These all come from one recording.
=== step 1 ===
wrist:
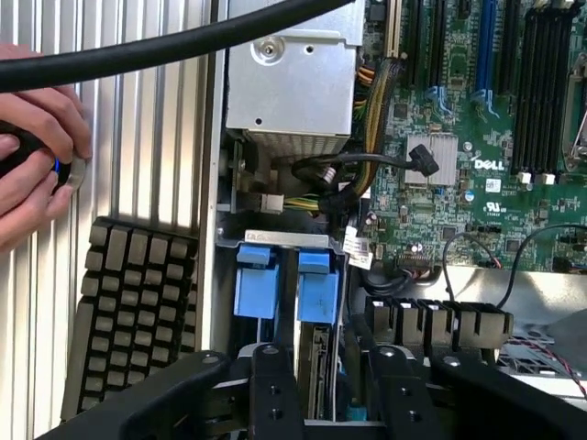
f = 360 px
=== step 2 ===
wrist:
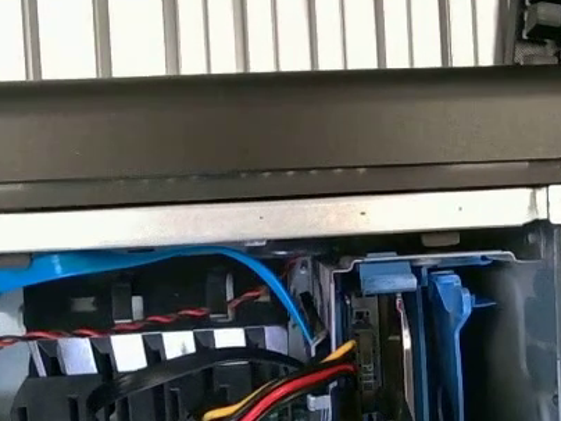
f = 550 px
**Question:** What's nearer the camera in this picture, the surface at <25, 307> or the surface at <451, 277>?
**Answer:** The surface at <451, 277>

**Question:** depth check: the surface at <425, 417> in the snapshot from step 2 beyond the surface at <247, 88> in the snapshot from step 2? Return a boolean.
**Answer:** True

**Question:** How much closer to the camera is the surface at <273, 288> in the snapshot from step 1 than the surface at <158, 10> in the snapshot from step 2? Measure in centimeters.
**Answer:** 14.4cm

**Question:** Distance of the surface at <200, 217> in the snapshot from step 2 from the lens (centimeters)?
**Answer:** Around 15.4cm

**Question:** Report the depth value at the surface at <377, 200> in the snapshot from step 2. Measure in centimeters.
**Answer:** Around 15.4cm

